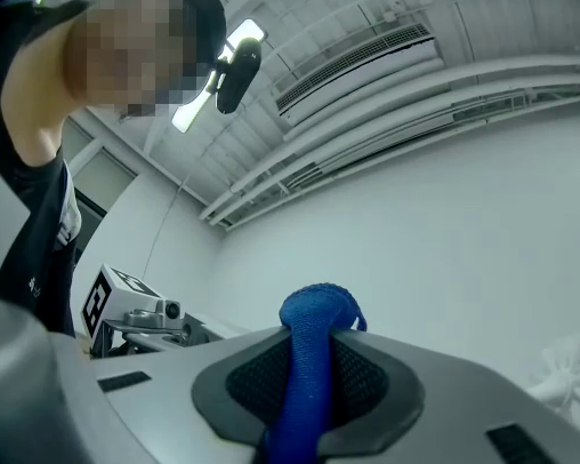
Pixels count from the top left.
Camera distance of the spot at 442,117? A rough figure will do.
89 cm

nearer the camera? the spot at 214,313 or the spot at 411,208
The spot at 411,208

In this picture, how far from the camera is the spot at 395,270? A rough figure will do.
79 cm

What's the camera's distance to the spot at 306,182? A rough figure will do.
177 cm

